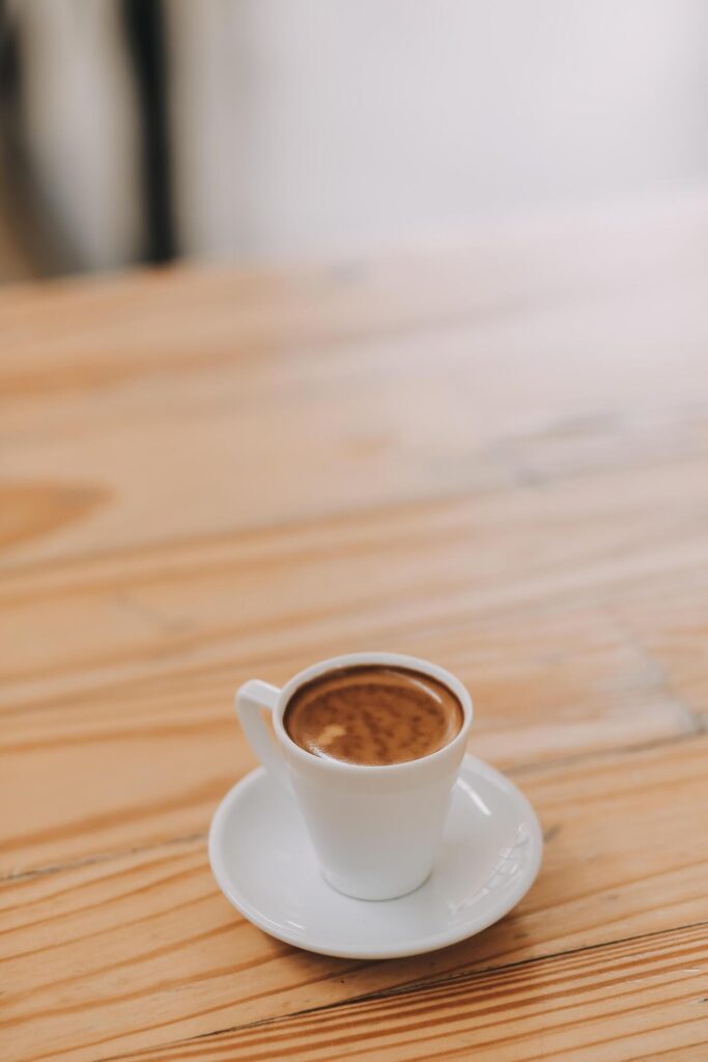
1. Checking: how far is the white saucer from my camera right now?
602 mm
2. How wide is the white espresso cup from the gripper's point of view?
67 mm
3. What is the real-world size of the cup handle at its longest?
41 mm
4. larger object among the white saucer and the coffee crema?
the white saucer
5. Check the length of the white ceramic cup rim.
68 mm
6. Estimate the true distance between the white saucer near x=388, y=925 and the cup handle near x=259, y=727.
87 mm
